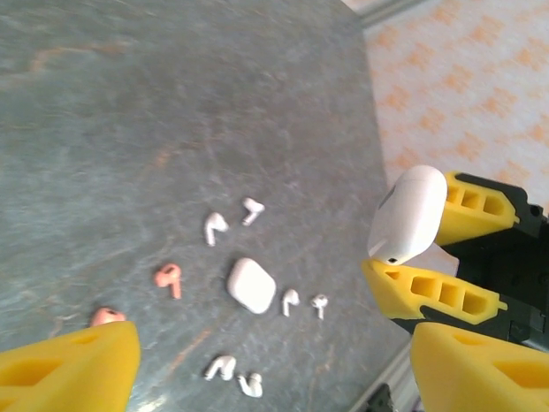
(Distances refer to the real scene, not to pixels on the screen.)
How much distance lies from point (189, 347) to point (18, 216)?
17.6cm

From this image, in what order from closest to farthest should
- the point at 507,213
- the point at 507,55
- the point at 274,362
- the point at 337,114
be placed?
the point at 507,213, the point at 274,362, the point at 337,114, the point at 507,55

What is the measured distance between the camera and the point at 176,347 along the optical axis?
30.2 centimetres

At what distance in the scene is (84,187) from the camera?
0.259 meters

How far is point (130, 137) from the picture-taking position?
0.294m

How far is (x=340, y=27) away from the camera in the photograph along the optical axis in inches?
26.46

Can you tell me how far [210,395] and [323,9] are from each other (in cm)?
62.5

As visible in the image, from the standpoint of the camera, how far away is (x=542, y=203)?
0.636m

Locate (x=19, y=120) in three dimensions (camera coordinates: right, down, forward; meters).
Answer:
(-0.172, -0.058, 0.231)

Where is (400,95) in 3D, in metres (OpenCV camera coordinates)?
(0.282, -0.248, 0.779)

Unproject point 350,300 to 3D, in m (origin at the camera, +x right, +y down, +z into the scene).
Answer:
(0.122, 0.151, 0.558)

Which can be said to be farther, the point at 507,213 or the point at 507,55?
the point at 507,55

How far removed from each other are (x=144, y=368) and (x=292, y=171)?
29.8 cm

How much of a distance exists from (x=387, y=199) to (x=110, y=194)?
21.2cm

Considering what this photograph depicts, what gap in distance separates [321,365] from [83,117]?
41.1 centimetres

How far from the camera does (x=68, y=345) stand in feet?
0.245

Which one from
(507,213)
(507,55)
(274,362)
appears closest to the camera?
(507,213)

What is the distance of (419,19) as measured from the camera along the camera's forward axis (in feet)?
2.440

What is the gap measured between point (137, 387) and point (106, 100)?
0.232m

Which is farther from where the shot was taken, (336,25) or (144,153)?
(336,25)

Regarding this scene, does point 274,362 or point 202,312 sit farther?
point 274,362

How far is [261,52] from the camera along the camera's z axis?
457 mm

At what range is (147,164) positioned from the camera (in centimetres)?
30.4
